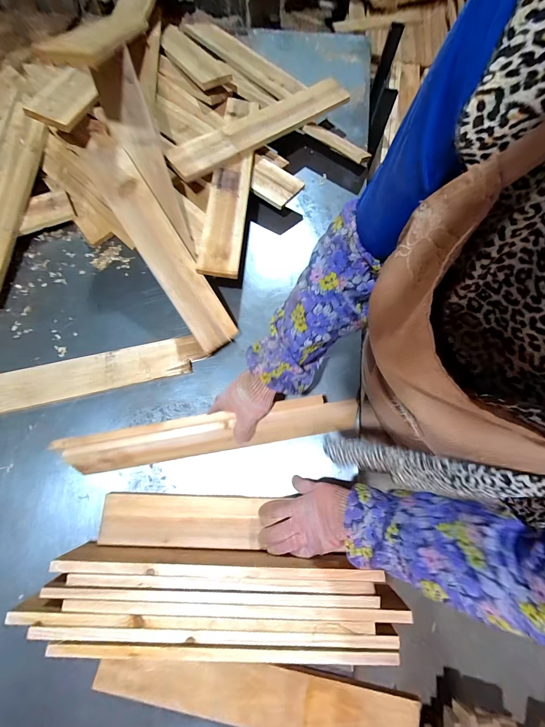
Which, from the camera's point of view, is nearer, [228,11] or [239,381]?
[239,381]

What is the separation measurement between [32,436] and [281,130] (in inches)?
32.57

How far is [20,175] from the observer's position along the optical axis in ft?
2.075

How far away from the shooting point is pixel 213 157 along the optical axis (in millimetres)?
598

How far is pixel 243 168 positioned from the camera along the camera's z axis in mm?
629

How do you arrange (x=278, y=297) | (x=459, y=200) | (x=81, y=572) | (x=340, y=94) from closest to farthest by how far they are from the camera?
(x=459, y=200), (x=81, y=572), (x=278, y=297), (x=340, y=94)

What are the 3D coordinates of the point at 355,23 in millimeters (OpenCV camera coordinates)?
(398, -1635, 1350)

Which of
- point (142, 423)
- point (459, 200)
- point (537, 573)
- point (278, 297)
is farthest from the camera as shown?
point (278, 297)

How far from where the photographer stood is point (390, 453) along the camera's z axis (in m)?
0.267

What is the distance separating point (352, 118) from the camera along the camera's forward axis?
0.751m

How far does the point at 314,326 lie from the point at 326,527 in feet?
1.020

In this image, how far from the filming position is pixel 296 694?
1.363ft

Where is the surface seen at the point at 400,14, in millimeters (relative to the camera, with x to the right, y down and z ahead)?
(642, -1752, 1409)

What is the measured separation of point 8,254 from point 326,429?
2.453 feet

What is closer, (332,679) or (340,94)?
(332,679)

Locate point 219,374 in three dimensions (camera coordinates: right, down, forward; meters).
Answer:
(-0.109, 0.022, 0.578)

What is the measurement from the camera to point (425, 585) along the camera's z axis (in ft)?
1.081

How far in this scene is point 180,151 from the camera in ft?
1.939

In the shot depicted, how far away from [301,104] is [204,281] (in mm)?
527

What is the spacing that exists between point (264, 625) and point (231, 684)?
0.439 feet

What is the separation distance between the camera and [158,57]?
72.2 cm

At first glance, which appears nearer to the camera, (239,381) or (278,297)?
(239,381)

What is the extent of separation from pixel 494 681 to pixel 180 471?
4.698 feet
